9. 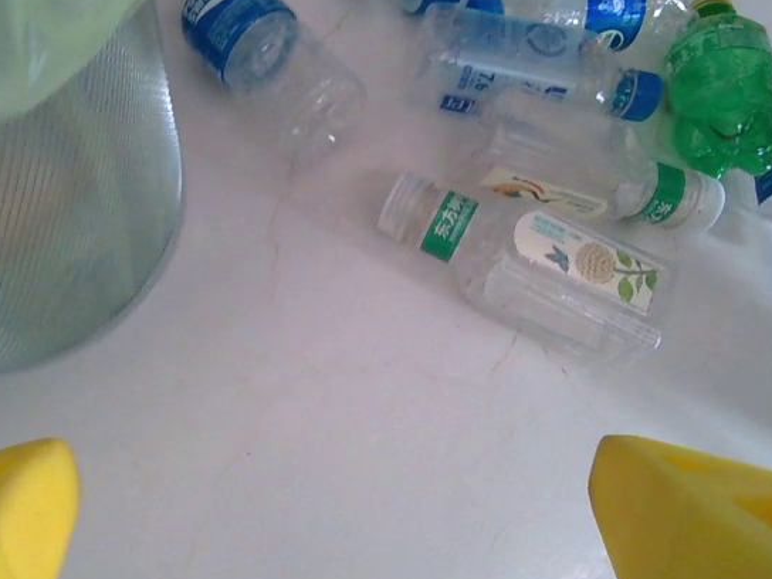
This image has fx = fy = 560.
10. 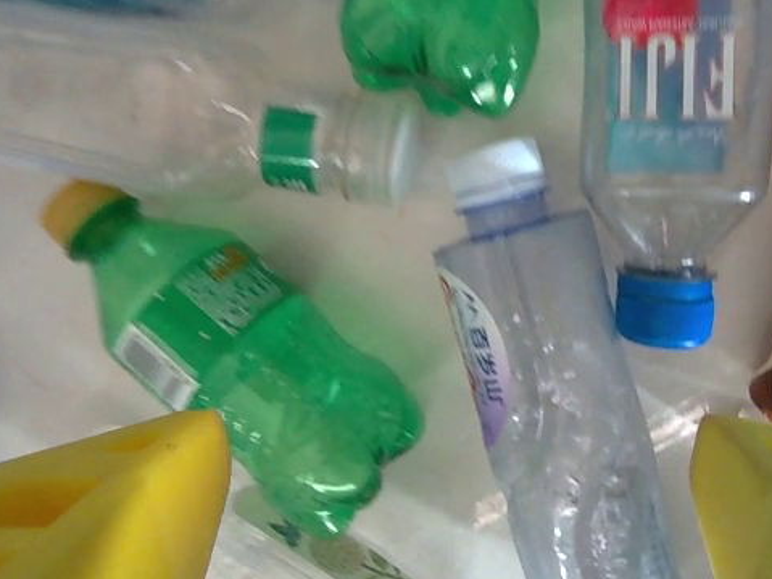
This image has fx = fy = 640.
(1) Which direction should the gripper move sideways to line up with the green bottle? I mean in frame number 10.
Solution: Left.
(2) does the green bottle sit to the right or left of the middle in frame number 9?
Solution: Right.
